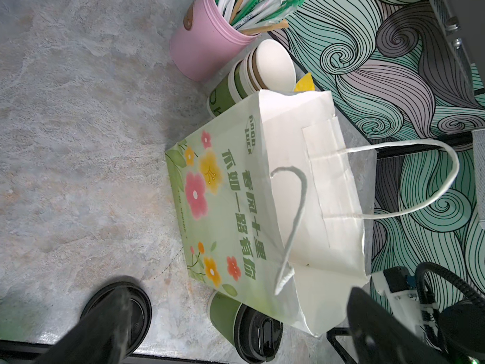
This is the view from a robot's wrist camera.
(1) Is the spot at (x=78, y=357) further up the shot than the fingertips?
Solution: no
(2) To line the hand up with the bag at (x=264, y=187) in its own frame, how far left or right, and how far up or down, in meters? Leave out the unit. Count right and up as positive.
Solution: (0.022, -0.027)
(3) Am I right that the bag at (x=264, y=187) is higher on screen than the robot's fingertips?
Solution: yes
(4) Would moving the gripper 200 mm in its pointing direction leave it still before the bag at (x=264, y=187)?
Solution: no
